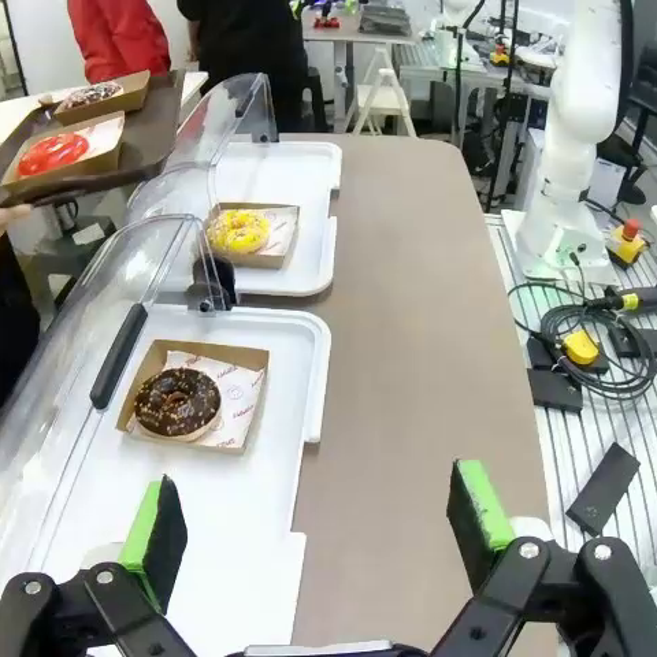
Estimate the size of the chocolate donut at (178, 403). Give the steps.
Real span ≈ 9.1 cm
Edges: (135, 395), (218, 411)
Apparent span = √((218 − 135)² + (411 − 395)²) = 85 px
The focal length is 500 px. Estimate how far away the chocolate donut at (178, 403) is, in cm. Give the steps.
Distance = focal length × real span / apparent span = 500 × 9.1 / 85 = 53.5 cm
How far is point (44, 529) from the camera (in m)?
0.269
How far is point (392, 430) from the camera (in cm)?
51.1
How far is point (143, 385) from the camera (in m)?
0.529
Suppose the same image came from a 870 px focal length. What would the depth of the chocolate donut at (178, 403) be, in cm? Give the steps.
Distance = focal length × real span / apparent span = 870 × 9.1 / 85 = 93.1 cm
